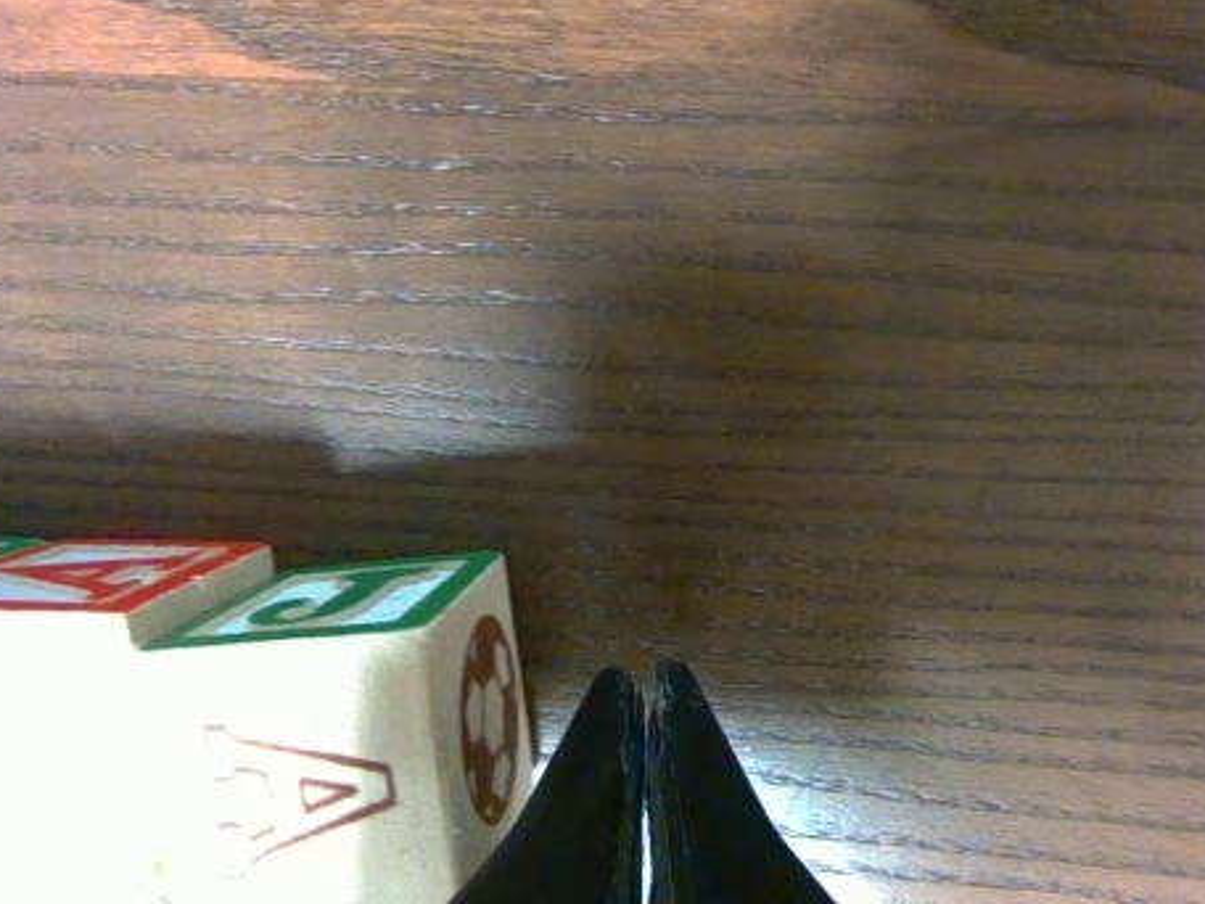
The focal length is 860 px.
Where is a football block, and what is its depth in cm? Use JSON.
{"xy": [339, 688], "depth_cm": 7.8}
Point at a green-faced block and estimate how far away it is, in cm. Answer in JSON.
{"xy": [358, 598], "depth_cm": 9.2}
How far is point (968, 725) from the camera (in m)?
0.103
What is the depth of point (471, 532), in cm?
10.7
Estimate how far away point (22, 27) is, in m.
0.106
